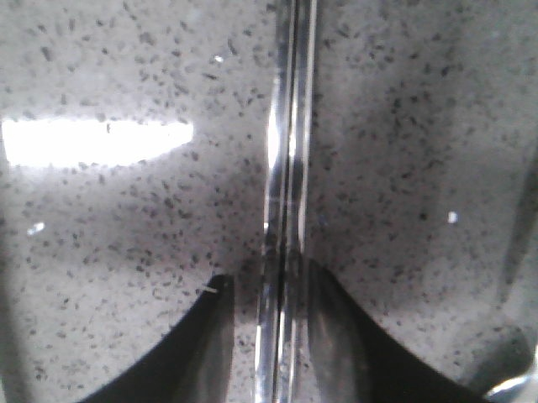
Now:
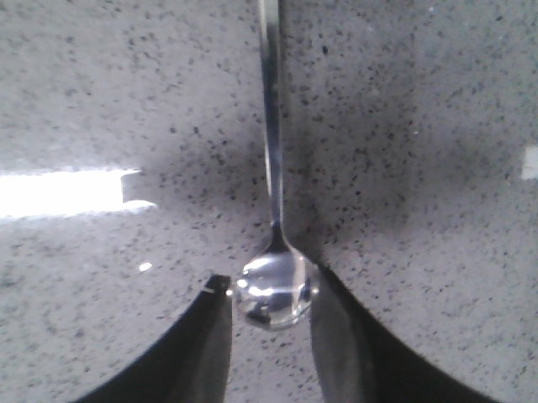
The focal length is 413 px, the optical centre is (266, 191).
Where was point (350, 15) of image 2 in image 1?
out of view
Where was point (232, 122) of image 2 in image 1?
[503, 210]
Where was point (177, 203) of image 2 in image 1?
[408, 301]
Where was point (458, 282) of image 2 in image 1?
out of view
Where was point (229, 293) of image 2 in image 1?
on the gripper
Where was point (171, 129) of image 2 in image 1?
[424, 215]
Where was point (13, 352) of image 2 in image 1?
out of view
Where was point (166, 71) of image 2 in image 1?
[435, 144]
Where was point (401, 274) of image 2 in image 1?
out of view
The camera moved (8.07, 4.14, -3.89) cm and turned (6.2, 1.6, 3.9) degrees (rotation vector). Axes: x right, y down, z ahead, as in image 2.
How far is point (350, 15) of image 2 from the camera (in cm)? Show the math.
Match in image 1: out of view, so can't triangulate
Depth ~ 15.9 cm
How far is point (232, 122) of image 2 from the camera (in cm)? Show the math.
Match in image 1: (503, 210)
Lens distortion: small
With the camera's turn undone = (503, 210) rotated by (-6.2, -1.6, -3.9) degrees = (492, 239)
Parallax in x = 492 - 232 = 260 px
Pixels from centre = 492 - 266 = 226 px
Depth = (focal length * move right - pixels from centre * move ahead) / parallax = (413 * 8.07 - 226 * (-3.89)) / 260 = (3332.91 - (-879.14)) / 260 = 4212.05 / 260 = 16.2 cm
